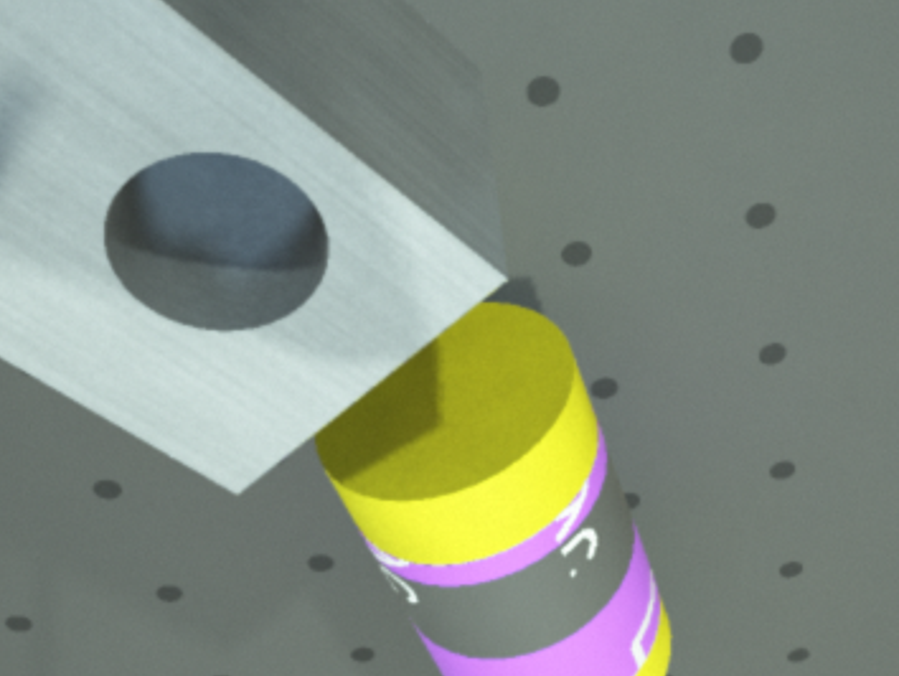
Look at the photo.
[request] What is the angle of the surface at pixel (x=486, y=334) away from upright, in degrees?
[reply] 0
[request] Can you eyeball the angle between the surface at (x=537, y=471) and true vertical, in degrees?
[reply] 54
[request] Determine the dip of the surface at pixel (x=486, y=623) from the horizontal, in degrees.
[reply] 11
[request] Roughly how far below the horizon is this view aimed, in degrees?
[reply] 50
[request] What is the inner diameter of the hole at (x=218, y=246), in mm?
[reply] 24
